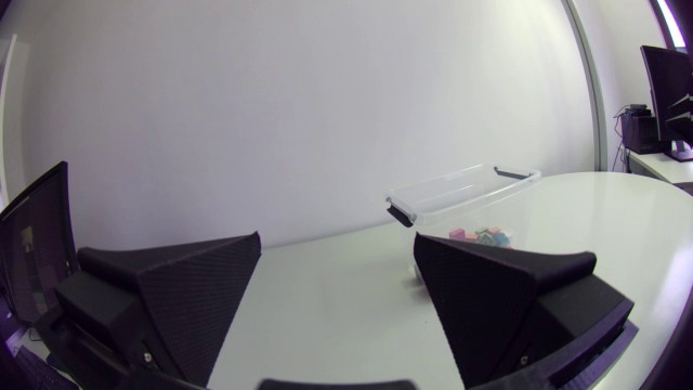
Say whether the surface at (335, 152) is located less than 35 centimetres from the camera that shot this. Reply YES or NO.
NO
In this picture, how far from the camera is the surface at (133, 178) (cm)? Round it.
72 centimetres
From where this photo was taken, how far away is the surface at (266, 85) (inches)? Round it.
28 inches
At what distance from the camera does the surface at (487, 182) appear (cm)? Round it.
50 centimetres
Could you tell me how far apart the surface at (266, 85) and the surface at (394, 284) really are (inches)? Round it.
26 inches
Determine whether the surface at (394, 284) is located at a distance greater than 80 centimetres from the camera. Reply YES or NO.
NO
